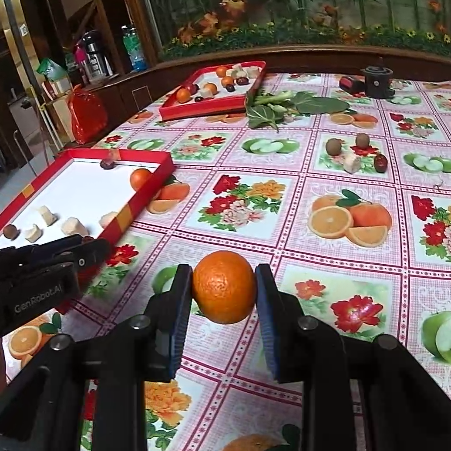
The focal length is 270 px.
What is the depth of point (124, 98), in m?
1.48
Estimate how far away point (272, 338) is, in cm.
7.4
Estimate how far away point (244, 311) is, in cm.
10.6
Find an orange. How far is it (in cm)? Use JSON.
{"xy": [223, 278], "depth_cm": 10.4}
